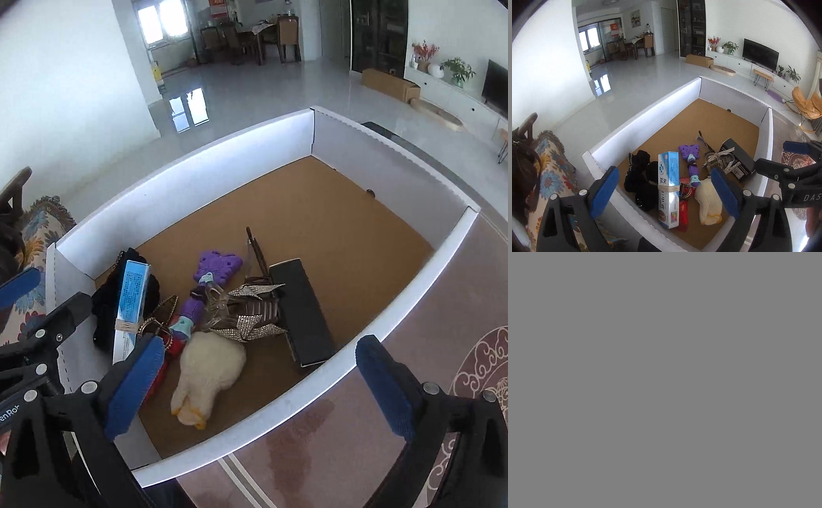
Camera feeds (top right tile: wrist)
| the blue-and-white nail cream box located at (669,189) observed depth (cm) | 17.7 |
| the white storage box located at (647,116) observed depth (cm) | 30.4 |
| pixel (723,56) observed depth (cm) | 208.7 |
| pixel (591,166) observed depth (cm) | 19.4 |
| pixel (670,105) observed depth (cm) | 35.5 |
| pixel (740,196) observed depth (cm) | 6.0 |
